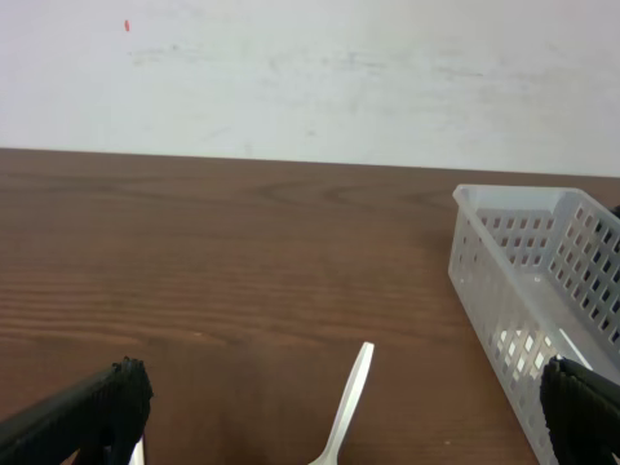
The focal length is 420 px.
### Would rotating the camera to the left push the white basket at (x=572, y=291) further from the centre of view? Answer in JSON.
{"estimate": "yes"}

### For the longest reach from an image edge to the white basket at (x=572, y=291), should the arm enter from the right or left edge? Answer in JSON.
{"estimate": "left"}

